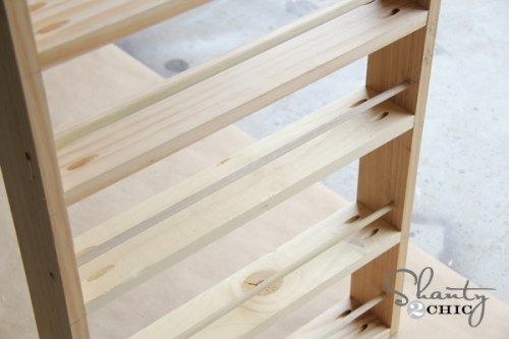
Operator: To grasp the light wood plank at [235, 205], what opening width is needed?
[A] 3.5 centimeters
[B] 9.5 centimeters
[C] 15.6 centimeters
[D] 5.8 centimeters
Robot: [D]
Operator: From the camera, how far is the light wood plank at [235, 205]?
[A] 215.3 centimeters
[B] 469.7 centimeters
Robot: [A]
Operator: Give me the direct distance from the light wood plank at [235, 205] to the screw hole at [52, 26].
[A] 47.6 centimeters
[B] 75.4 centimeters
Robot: [A]
